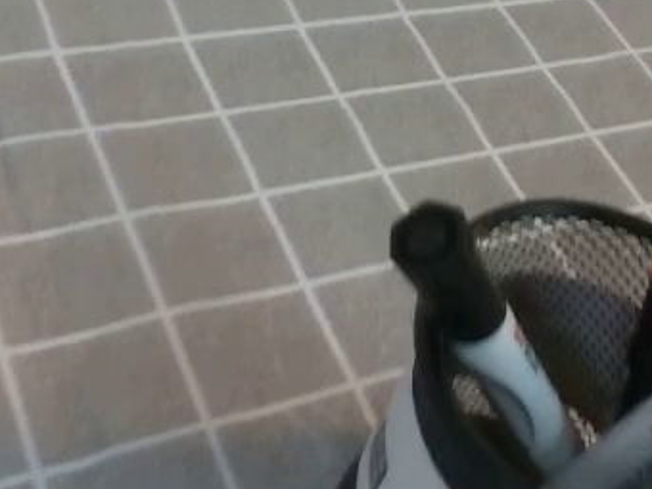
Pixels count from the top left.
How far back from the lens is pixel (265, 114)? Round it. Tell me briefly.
The z-distance from the camera to pixel (265, 114) is 44cm.

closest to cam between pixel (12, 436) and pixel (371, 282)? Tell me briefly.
Out of pixel (12, 436) and pixel (371, 282), closest to the camera is pixel (12, 436).

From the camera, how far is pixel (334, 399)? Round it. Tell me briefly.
The distance from the camera to pixel (334, 399) is 36cm.

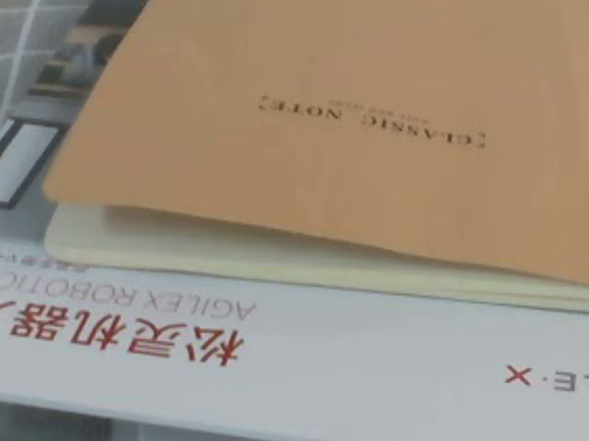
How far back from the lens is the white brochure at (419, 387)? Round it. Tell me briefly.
The z-distance from the camera to the white brochure at (419, 387) is 27cm.

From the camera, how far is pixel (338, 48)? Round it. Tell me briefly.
The distance from the camera to pixel (338, 48) is 36cm.

